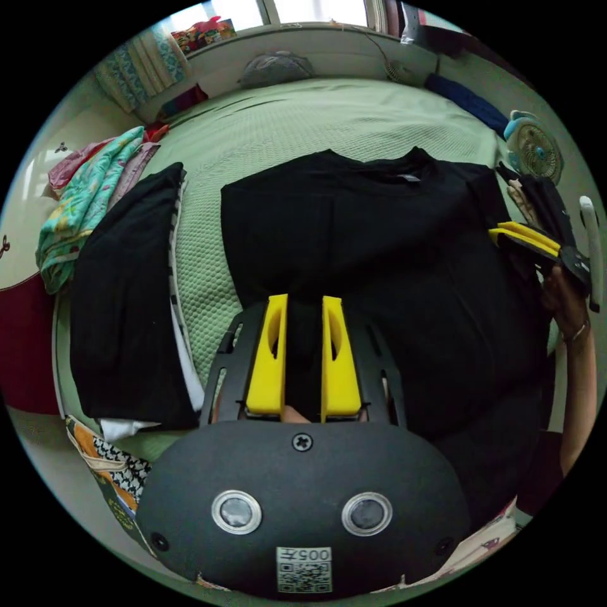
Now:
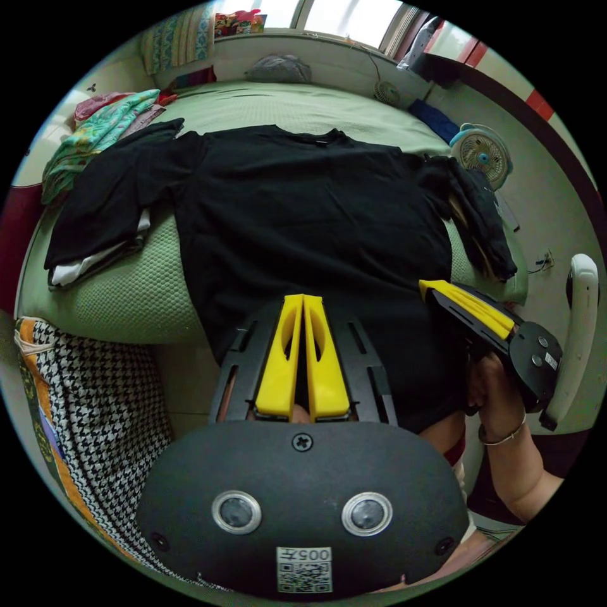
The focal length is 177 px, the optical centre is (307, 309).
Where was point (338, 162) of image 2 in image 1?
[451, 225]
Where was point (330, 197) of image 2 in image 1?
[460, 309]
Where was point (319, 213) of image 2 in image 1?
[453, 346]
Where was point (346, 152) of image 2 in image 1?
[451, 198]
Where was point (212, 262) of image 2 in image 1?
hidden
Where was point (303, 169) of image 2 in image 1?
[417, 255]
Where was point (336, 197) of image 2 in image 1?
[466, 306]
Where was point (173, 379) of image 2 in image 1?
hidden
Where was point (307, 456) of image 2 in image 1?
on the gripper
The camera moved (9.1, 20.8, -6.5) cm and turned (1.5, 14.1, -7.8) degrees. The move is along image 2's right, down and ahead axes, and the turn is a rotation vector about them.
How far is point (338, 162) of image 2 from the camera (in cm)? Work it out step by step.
In image 1: (451, 225)
Lens distortion: too large to triangulate
Depth ≈ 27.8 cm
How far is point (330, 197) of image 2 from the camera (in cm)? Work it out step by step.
In image 1: (460, 309)
Lens distortion: too large to triangulate
Depth ≈ 25.8 cm
